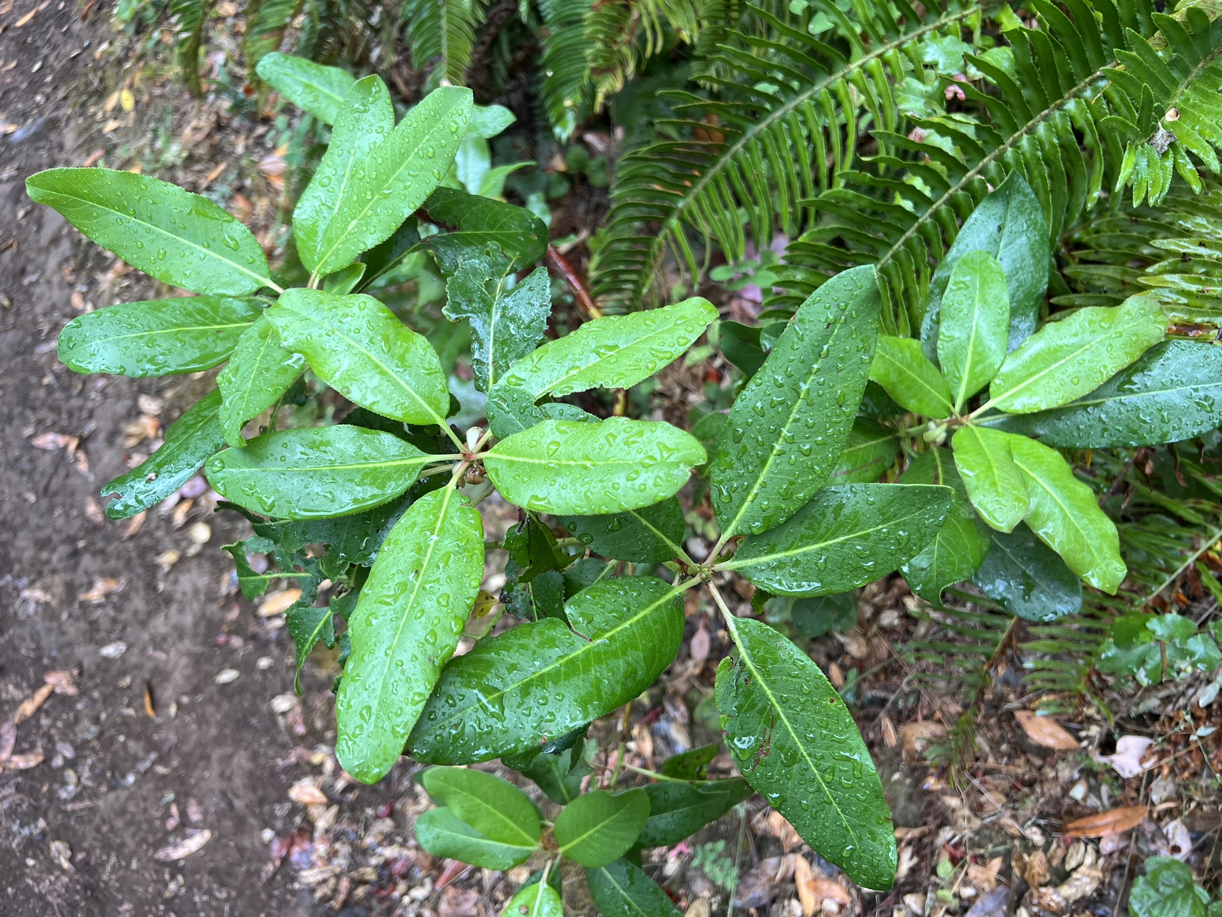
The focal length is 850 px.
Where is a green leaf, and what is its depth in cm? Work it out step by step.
Pixel: (406, 628)
Endpoints: (354, 775), (454, 492)
Span in pixels = √((454 − 354)² + (775 − 492)²) = 300 px
True span ≈ 12.6 cm
Distance from the camera = focal length × true span / span in pixels = 850 × 12.6 / 300 = 35.7 cm
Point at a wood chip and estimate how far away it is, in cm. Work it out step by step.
Pixel: (1106, 822)
Endpoints: (1062, 833), (1145, 813)
Span in pixels = √((1145 − 1062)² + (833 − 813)²) = 85 px
True span ≈ 6.9 cm
Distance from the camera = focal length × true span / span in pixels = 850 × 6.9 / 85 = 69.0 cm
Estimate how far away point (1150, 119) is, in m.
0.489
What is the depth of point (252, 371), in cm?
39.4
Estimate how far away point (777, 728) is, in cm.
37.8
